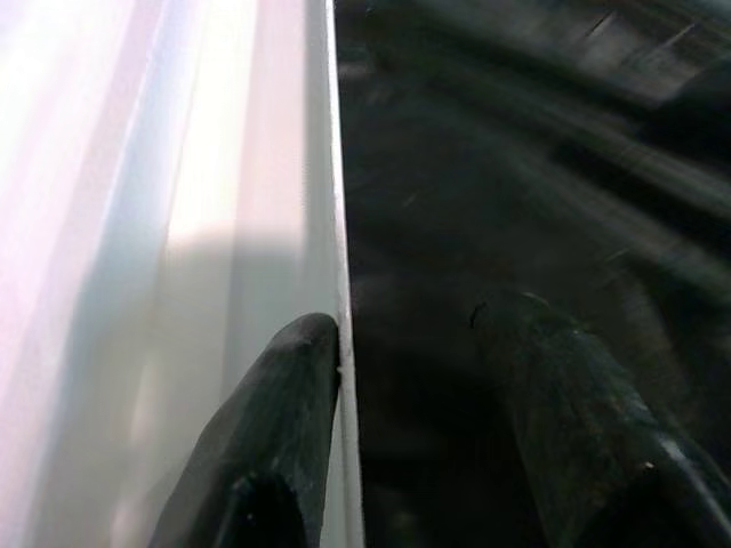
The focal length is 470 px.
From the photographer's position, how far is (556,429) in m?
0.067

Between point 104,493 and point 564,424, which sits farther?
point 104,493

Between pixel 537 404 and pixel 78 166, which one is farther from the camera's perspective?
pixel 78 166

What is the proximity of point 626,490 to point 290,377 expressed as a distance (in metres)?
0.047

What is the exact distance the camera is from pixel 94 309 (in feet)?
0.412

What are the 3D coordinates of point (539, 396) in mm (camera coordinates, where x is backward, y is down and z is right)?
(-72, 19, 26)

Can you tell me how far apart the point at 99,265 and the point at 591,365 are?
0.425 ft

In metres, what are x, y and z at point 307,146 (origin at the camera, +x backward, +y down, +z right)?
(-0.169, -0.047, -0.023)

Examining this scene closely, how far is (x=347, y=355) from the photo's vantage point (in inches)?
4.14

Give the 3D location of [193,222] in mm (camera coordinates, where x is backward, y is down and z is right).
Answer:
(-149, -17, -57)

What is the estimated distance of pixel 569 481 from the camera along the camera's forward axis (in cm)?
6.4

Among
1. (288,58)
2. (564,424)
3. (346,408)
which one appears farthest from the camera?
(288,58)

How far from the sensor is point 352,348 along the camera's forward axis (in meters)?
0.113

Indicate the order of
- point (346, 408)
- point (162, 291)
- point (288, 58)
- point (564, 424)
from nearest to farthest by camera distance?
point (564, 424) → point (346, 408) → point (162, 291) → point (288, 58)

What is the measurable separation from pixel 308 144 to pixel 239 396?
120 mm

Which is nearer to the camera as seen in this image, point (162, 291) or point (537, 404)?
point (537, 404)

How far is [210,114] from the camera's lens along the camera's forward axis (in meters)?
0.174

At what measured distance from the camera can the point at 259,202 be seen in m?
0.157

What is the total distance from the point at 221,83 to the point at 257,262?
3.34 inches

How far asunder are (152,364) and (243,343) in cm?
2.4

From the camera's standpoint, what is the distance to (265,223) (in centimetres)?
15.2

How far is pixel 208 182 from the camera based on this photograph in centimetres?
15.9

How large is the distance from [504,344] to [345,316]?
44 millimetres
